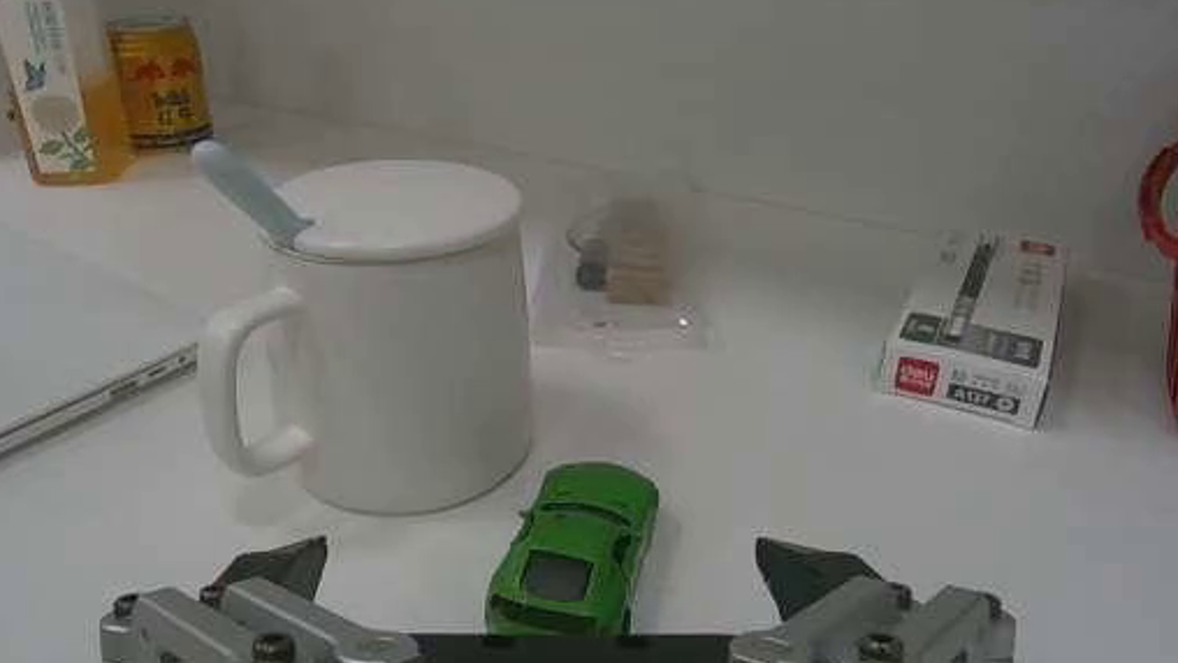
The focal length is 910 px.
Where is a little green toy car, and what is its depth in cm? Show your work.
Position in the image: (573, 541)
Edges: (513, 539), (638, 571)
Span in the image = sqrt((638 - 513)^2 + (571 - 539)^2) = 129 px
Actual span ≈ 3.7 cm
Depth = focal length * actual span / span in the image = 910 * 3.7 / 129 = 26.1 cm
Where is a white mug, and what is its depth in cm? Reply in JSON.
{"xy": [383, 339], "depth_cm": 27.1}
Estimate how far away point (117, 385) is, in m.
0.361
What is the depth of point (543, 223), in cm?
53.8
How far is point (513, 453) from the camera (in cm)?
31.7
